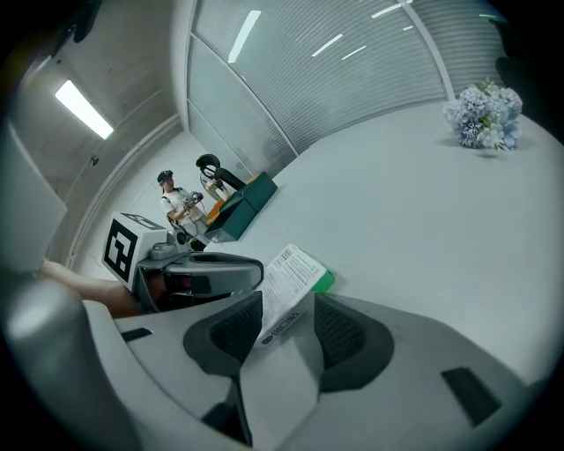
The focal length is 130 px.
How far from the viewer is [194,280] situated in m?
0.11

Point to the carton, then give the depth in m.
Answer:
[287, 286], 0.128 m

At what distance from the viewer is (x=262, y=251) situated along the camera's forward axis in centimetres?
25.9

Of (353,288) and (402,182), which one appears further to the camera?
(402,182)

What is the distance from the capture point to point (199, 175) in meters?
2.88

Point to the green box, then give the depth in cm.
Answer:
[248,204], 42.0 cm

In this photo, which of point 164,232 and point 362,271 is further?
point 164,232

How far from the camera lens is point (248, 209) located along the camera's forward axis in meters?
0.42

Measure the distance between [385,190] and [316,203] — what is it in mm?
128

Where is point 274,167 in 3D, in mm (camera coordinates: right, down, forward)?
(-110, -767, 1610)

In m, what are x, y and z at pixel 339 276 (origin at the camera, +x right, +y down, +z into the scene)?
(0.059, 0.051, 0.128)

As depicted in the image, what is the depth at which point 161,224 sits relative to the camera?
262.0cm

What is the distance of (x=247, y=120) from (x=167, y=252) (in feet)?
5.24

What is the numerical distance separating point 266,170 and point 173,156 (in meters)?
2.70

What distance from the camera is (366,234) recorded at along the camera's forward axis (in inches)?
5.56

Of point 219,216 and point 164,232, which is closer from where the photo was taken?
point 164,232

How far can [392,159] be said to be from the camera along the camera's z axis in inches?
7.80

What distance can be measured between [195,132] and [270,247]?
3.56 meters

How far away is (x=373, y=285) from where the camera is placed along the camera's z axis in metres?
0.10
